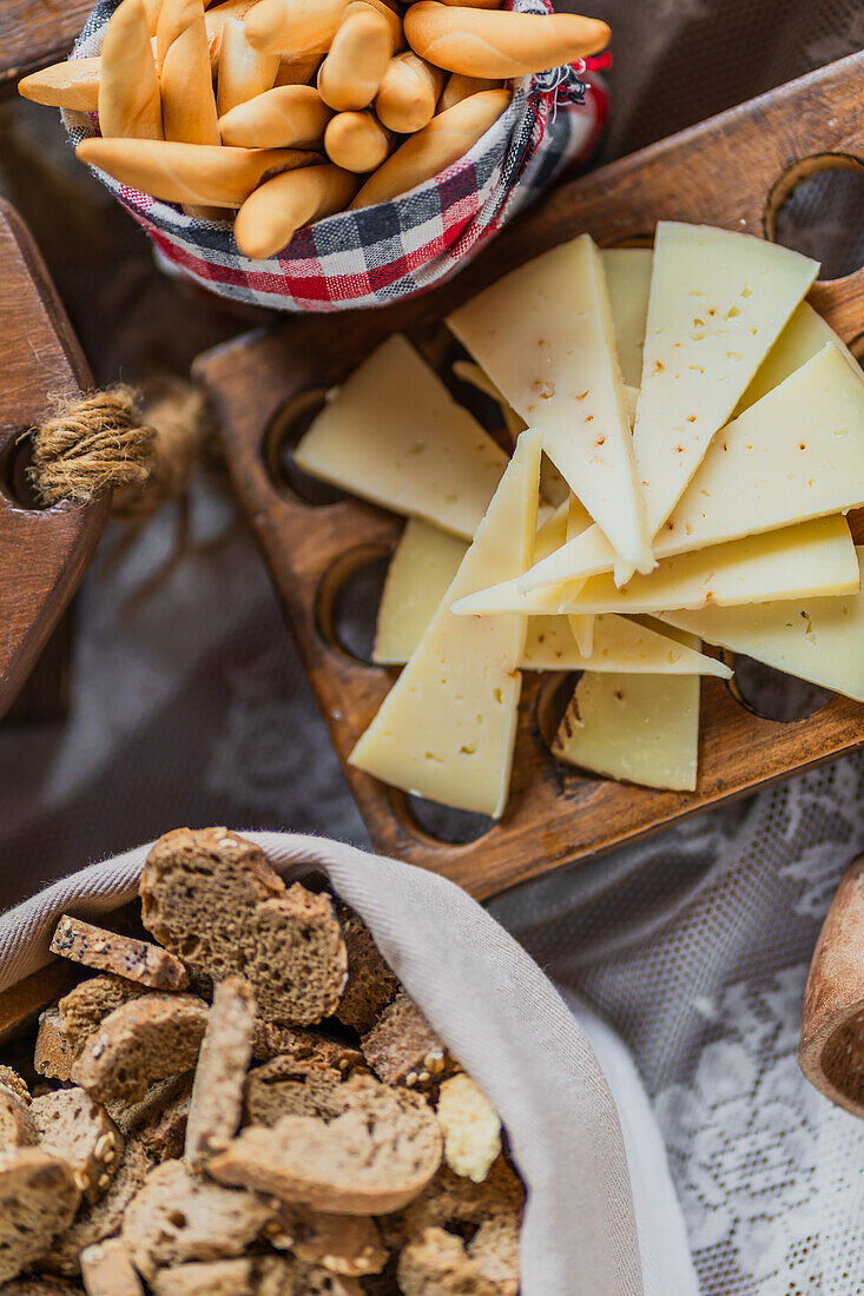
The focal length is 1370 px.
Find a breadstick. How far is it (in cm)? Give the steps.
Pixel: (190, 167)
Edge pixels: (78, 154), (320, 159)
Apparent size = sqrt((320 - 78)^2 + (159 - 154)^2) = 242 px
Physical size: about 7.0 cm
Distance from the camera = focal length * physical size / apparent size = 1370 * 7.0 / 242 = 39.6 cm
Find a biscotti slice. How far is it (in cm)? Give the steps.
Pixel: (342, 1154)
Edge pixels: (211, 1171), (440, 1138)
Apparent size = sqrt((440 - 211)^2 + (1171 - 1138)^2) = 231 px
Physical size: about 6.5 cm
Distance from the camera = focal length * physical size / apparent size = 1370 * 6.5 / 231 = 38.5 cm
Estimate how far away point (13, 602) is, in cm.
48.7
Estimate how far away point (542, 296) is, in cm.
50.2
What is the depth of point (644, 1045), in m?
0.564
